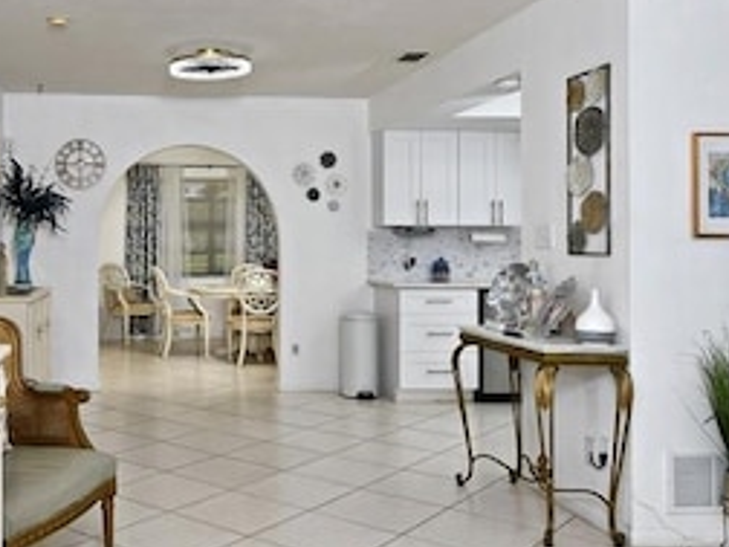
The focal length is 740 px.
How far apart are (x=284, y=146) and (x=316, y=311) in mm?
1433

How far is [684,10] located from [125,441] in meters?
3.70

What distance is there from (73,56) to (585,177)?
303cm

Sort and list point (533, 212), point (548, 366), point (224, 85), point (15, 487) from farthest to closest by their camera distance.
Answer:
point (224, 85) > point (533, 212) > point (548, 366) > point (15, 487)

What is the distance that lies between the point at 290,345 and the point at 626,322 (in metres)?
3.29

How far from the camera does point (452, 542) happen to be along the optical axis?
3.38 meters

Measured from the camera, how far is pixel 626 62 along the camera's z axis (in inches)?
137

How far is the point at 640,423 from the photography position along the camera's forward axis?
358 centimetres

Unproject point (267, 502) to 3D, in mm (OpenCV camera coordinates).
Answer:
(-508, 1102, 3642)

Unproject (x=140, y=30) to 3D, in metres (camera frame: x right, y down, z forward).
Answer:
(-1.28, -1.39, 3.94)

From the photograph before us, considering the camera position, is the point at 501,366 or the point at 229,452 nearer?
the point at 229,452

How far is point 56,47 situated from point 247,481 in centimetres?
279

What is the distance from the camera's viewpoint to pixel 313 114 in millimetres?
6365

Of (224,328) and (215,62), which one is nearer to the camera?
(215,62)

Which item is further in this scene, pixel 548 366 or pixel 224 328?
pixel 224 328

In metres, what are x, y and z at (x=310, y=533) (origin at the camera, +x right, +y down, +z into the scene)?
(-0.27, 1.11, 3.29)

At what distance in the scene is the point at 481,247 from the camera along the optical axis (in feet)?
22.8

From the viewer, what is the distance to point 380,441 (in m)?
4.96

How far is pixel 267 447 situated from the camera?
463 cm

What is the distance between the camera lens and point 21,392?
2620 millimetres

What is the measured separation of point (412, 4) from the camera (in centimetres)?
393

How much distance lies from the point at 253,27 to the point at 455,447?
284 cm

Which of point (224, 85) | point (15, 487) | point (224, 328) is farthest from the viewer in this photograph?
point (224, 328)
